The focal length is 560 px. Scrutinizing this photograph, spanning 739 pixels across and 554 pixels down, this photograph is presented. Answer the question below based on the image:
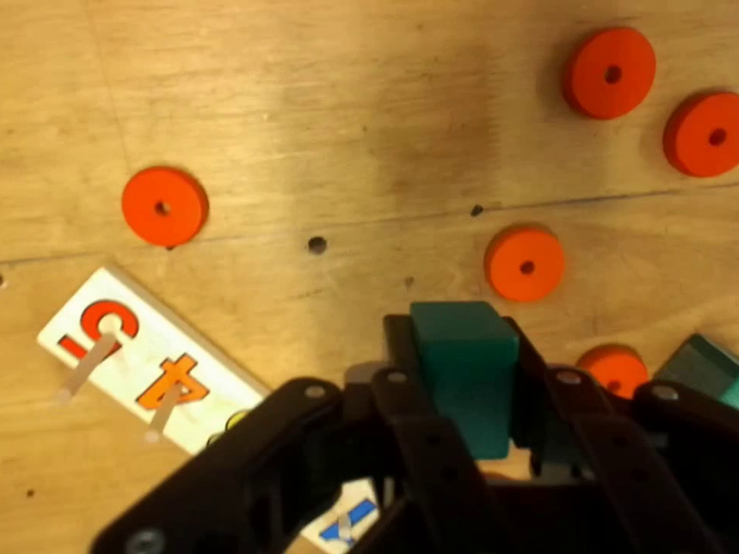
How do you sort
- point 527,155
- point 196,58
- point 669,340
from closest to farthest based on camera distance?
point 196,58
point 527,155
point 669,340

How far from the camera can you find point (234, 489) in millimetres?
90

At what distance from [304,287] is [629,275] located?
0.530 ft

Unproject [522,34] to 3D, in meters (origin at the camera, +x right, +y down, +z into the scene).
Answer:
(0.064, -0.102, 0.241)

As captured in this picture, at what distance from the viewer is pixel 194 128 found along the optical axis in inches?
9.80

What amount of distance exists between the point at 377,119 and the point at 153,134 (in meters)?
0.100

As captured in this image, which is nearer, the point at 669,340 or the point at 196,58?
the point at 196,58

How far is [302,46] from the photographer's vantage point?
0.238m

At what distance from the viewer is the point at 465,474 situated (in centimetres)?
8.9

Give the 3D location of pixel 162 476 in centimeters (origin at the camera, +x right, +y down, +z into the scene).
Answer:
(-11.8, 11.4, 31.8)

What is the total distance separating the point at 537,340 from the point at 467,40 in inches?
5.97

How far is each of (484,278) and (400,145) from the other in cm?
7.9

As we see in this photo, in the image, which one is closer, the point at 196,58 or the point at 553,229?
the point at 196,58

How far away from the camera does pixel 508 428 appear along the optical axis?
141 millimetres

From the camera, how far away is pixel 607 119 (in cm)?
24.6

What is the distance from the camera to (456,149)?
0.257 meters

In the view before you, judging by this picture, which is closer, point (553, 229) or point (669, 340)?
point (553, 229)

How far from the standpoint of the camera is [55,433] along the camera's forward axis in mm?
303

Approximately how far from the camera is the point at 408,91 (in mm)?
247

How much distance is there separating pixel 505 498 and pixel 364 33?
0.663ft

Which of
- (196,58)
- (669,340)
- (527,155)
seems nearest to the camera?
(196,58)

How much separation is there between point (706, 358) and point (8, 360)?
1.156 ft

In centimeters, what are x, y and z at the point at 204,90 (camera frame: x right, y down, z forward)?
(-7.2, -8.1, 24.3)
